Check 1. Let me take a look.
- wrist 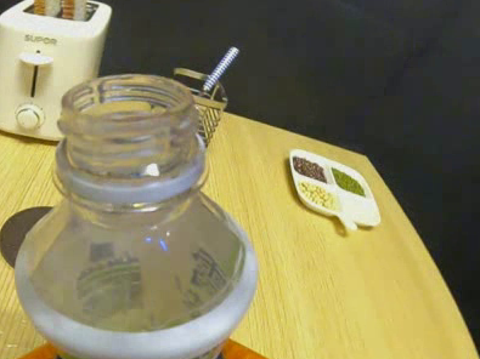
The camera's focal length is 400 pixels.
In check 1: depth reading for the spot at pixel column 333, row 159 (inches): 28
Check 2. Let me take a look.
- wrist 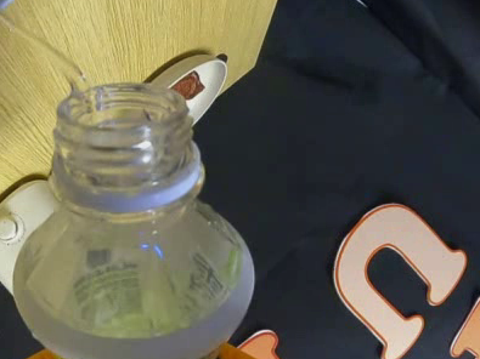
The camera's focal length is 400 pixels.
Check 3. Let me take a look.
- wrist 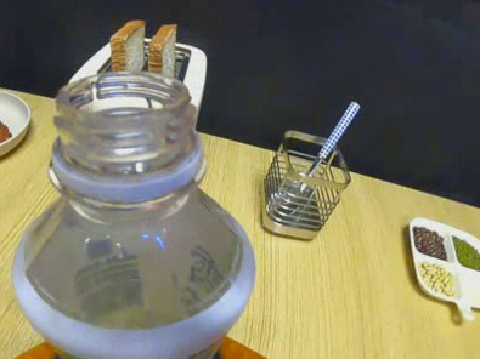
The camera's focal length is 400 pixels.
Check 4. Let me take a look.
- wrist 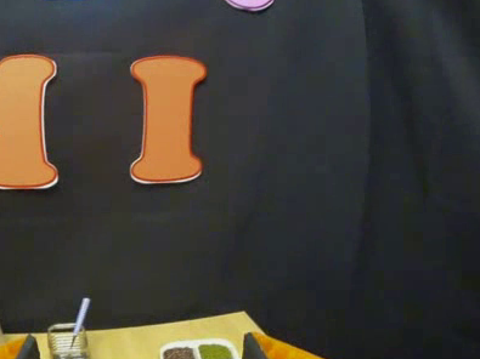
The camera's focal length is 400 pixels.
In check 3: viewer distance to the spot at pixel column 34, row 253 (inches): 3
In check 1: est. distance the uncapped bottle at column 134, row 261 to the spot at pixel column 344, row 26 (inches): 26
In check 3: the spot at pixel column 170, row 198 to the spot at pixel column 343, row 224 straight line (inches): 18
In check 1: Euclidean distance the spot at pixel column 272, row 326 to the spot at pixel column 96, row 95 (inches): 13
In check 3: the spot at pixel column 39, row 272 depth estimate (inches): 3
